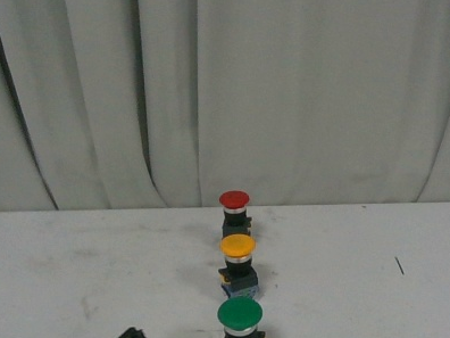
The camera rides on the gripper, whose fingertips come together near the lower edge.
### Side of the yellow button @ (238, 245) with respect to the end effector: left or right?
a: left b: right
a

### Along the approach direction, how far is the yellow button @ (238, 245) past the fingertips?
a: 13 inches b: 8 inches
a

